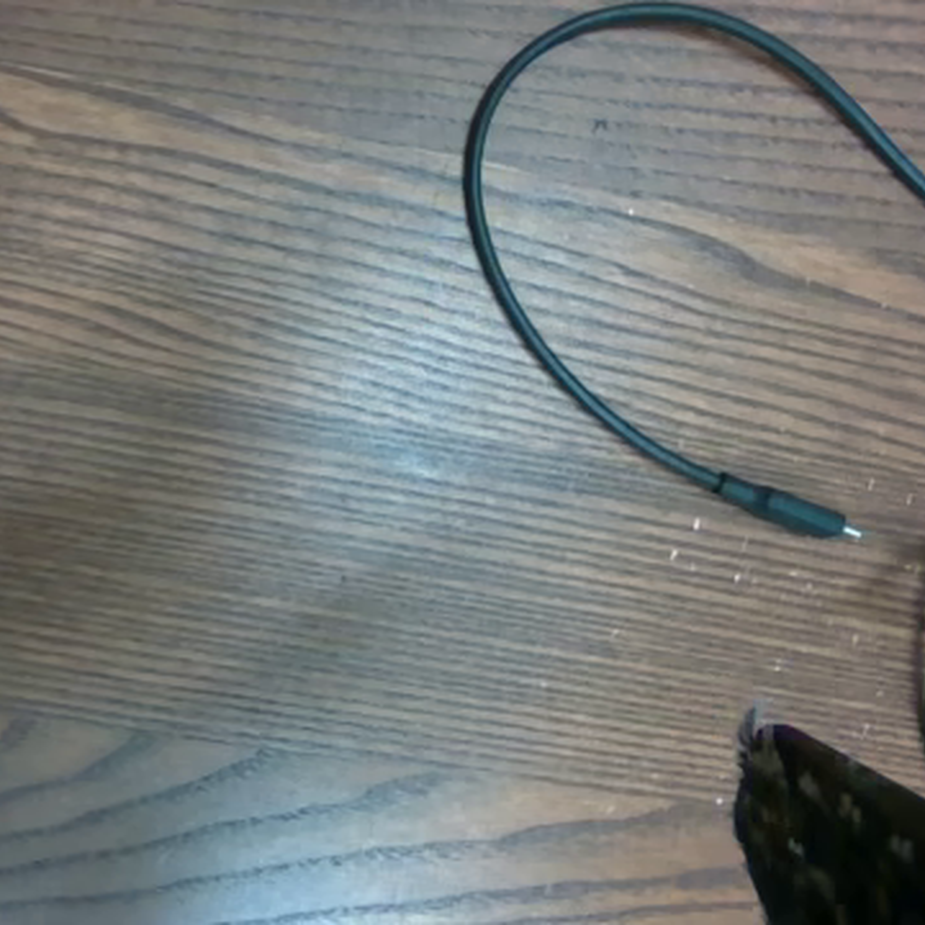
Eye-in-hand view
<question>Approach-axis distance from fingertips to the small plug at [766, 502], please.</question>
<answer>12.9 cm.</answer>
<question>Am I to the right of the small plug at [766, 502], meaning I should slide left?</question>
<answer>No.</answer>
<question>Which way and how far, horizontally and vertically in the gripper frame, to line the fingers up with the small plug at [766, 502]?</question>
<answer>11.6 cm right and 3.7 cm down.</answer>
